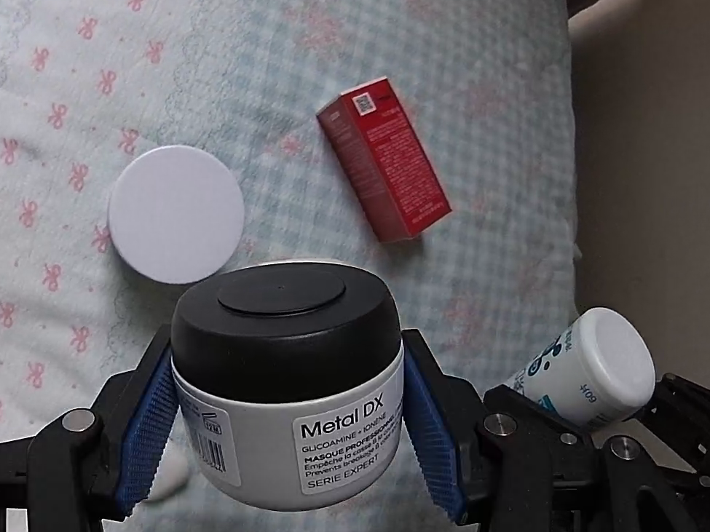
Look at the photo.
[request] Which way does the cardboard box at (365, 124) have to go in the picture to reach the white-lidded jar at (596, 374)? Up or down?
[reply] Down
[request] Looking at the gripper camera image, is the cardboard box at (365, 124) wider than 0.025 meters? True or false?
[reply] True
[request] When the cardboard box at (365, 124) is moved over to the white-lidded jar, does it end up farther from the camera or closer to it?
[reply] Closer
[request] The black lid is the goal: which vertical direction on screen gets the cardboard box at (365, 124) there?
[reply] Down
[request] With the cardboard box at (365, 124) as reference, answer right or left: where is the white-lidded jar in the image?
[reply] Right
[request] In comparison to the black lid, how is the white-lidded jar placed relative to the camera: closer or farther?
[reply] Farther
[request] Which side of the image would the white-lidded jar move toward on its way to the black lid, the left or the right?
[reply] Left
